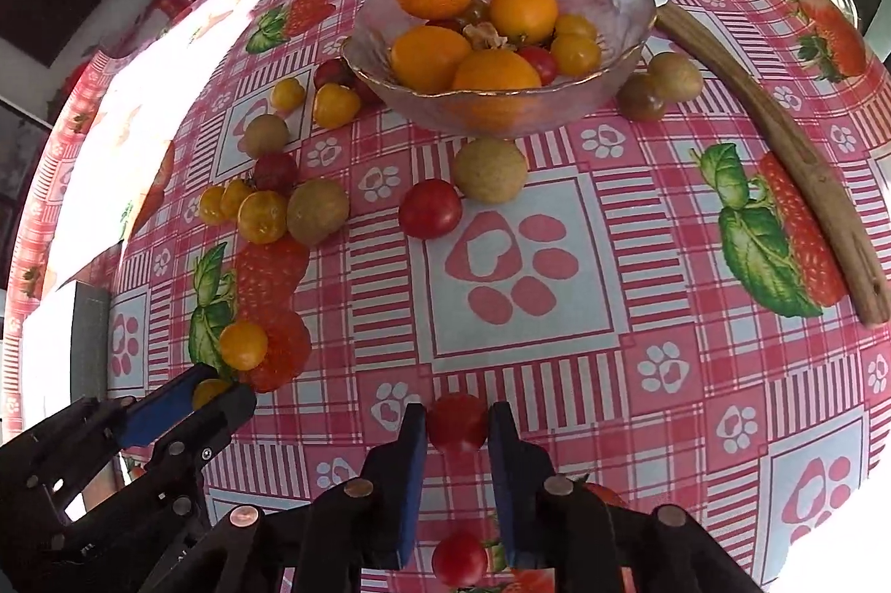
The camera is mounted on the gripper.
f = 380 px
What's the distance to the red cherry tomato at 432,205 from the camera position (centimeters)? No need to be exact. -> 13 cm
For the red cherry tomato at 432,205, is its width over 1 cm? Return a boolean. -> true
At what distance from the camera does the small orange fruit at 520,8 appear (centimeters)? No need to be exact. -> 12 cm
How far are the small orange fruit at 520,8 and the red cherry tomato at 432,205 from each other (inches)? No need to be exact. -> 4 in
